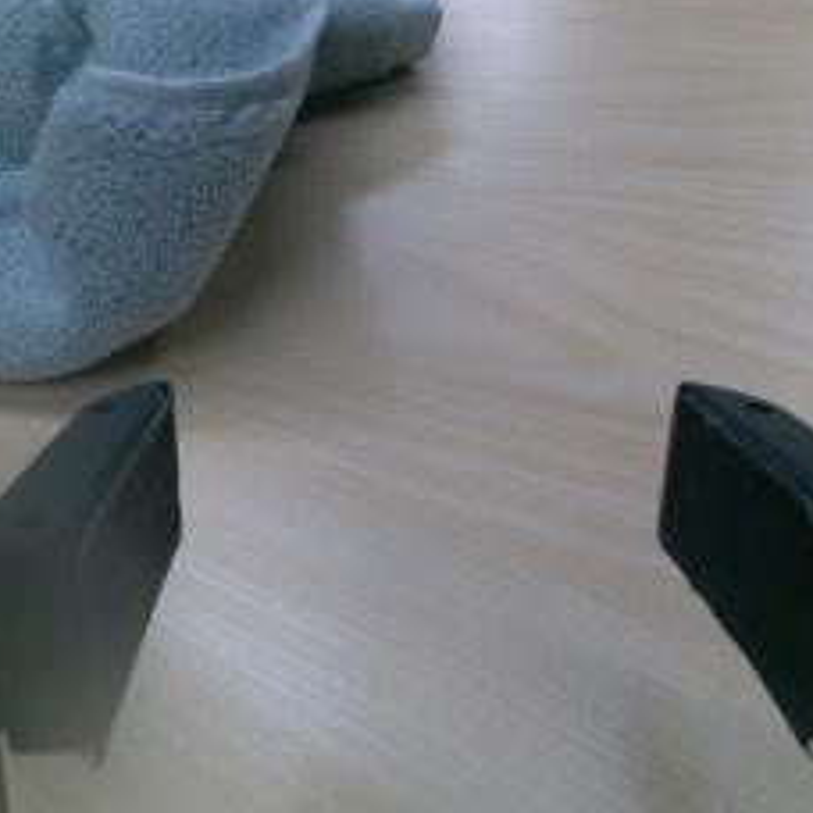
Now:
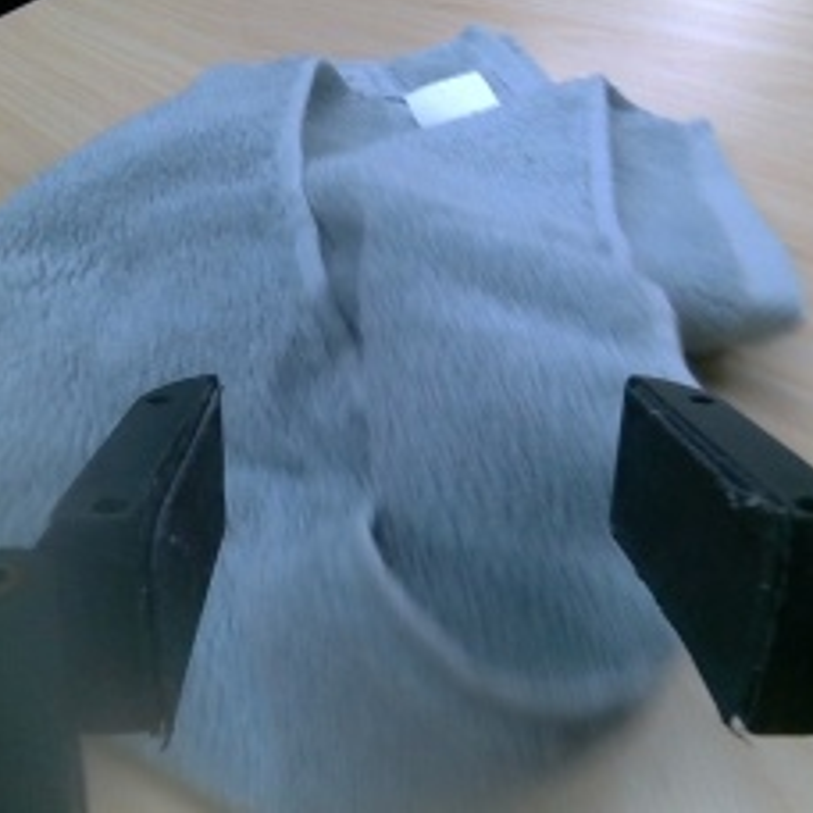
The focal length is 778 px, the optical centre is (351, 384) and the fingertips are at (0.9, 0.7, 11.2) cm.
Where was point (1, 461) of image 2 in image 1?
out of view
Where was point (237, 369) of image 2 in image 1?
[3, 73]
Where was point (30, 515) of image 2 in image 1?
out of view
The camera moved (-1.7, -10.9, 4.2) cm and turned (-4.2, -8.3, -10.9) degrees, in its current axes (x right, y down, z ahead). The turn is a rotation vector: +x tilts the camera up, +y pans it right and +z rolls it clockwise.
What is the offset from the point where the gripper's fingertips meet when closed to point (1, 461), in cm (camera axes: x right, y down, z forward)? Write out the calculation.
In image 1: out of view, so can't triangulate
Estimated depth ≈ 19.1 cm
Right of the camera = (x − centre x) × depth / focal length = (1 − 351) × 19.1 / 778 = -8.6 cm
Down from the camera = (y − centre y) × depth / focal length = (461 − 384) × 19.1 / 778 = 1.9 cm
Offset = (right, down, depth) − fingertips = (-8.6, 1.9, 19.1) − (0.9, 0.7, 11.2) = (-9.5, 1.2, 7.9) cm
If I closed now, would that point be between the fingertips? no
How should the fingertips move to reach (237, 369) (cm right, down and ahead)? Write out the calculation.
In image 1: (3, 73)
Lens distortion: small
With the camera's turn undone = (3, 73) rotated by (4.2, 8.3, 10.9) degrees = (189, -28)
Shift in y = -28 − 369 = -397 px
Pixels from centre = -28 − 384 = -412 px
Depth = (focal length × move down − pixels from centre × move ahead) / shift = (778 × (-10.9) − (-412) × 4.2) / (-397) = (-8480.2 − (-1730.4)) / (-397) = -6749.8 / (-397) = 17.0 cm
Right of the camera = (x − centre x) × depth / focal length = (237 − 351) × 17.0 / 778 = -2.5 cm
Down from the camera = (y − centre y) × depth / focal length = (369 − 384) × 17.0 / 778 = -0.3 cm
Offset = (right, down, depth) − fingertips = (-2.5, -0.3, 17.0) − (0.9, 0.7, 11.2) = (-3.4, -1.0, 5.8) cm
If I closed now, would that point be between the fingertips? no
